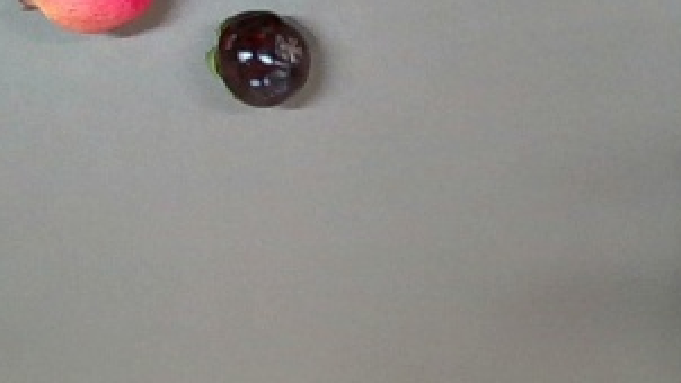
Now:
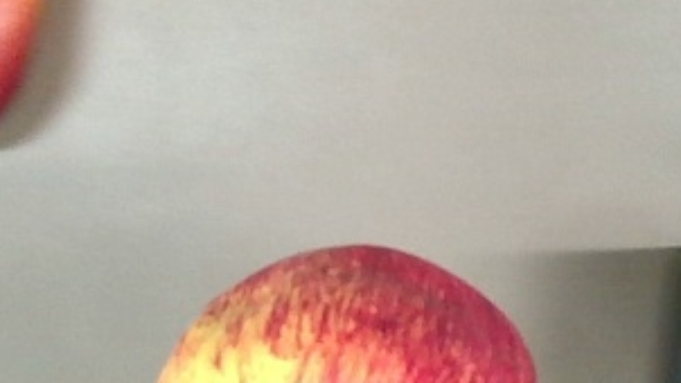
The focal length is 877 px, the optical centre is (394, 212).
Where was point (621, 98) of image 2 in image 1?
out of view
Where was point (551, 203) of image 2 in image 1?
out of view
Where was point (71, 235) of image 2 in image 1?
[415, 13]
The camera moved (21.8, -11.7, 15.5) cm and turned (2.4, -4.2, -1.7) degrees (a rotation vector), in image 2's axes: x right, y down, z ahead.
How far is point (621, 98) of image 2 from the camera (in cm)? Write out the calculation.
Same point in image 1: out of view, so can't triangulate
Depth ≈ 38.0 cm
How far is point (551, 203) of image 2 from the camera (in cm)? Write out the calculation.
Same point in image 1: out of view, so can't triangulate
Depth ≈ 39.0 cm
